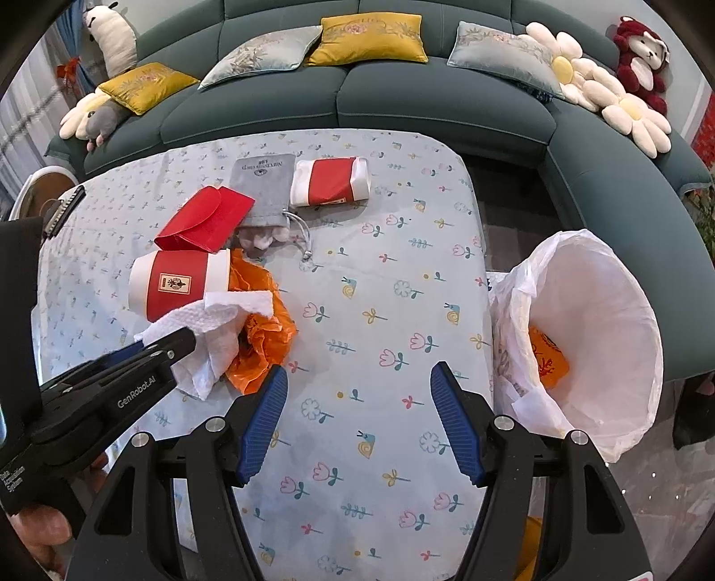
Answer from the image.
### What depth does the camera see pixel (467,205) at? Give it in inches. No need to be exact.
12 in

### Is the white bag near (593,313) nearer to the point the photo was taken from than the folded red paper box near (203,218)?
no

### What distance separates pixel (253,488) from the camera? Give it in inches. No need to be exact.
7 in

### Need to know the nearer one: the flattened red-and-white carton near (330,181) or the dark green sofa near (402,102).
the flattened red-and-white carton

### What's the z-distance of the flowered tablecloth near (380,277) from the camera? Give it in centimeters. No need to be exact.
26 cm

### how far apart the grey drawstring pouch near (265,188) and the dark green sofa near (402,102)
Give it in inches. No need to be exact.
25 in

